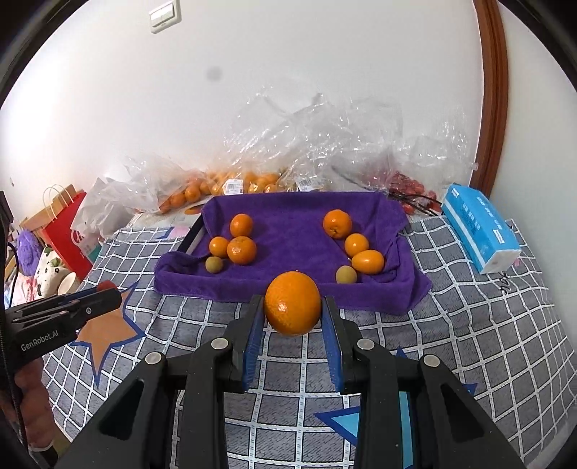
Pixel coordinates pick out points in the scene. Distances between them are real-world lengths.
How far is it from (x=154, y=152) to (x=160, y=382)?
65.6 centimetres

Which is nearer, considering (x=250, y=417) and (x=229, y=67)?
(x=250, y=417)

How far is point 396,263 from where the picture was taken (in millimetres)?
259

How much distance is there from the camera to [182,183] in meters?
0.444

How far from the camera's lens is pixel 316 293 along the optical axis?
0.113 metres

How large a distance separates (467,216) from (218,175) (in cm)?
50.1

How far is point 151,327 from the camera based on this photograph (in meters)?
0.242

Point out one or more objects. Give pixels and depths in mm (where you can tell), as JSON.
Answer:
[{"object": "purple towel", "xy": [288, 237], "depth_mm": 351}, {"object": "wall light switch", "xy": [164, 14]}, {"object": "tissue pack", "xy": [481, 225], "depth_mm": 236}]

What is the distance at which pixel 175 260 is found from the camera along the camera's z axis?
29.5 centimetres

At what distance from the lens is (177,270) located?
291mm

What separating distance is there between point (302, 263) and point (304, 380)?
15.9 cm

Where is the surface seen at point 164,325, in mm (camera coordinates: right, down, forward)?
(-173, 108, 253)

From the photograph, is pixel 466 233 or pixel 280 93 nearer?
pixel 466 233

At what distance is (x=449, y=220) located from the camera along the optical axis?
0.320 m

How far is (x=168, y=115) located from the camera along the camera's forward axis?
438 millimetres

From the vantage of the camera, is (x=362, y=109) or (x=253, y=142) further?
(x=253, y=142)

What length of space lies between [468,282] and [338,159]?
0.954 ft

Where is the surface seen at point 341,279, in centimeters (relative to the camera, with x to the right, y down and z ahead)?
(5.9, 4.0, 25.9)
